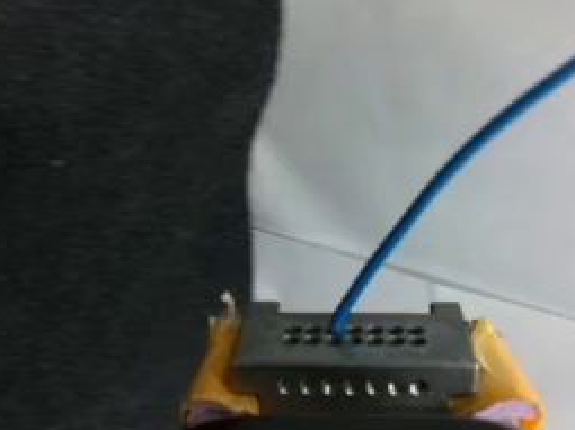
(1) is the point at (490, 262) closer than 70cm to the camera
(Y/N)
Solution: Y.
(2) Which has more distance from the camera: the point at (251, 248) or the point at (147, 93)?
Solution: The point at (251, 248).
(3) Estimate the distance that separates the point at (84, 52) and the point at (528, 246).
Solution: 27cm.
